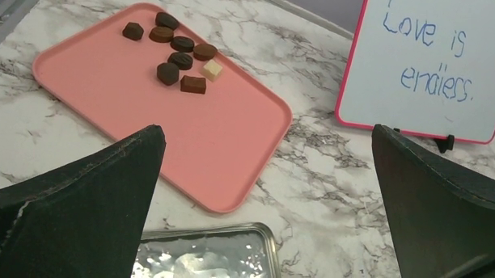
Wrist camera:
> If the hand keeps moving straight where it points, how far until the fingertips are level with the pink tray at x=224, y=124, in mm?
199 mm
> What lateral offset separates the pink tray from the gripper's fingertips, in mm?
75 mm left
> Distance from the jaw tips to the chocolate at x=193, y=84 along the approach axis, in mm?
244 mm
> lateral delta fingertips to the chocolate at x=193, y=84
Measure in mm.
119 mm left
